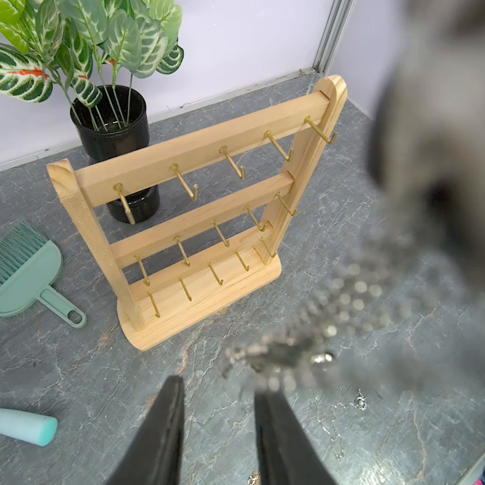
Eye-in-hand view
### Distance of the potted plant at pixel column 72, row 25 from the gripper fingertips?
13.7 inches

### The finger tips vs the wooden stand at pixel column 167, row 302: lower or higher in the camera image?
lower

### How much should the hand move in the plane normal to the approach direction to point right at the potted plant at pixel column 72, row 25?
5.8 inches to the left / 5.2 inches up

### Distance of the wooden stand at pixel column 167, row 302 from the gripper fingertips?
11.9 inches

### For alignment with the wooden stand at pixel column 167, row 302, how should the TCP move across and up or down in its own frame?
2.5 inches to the left / 6.7 inches down

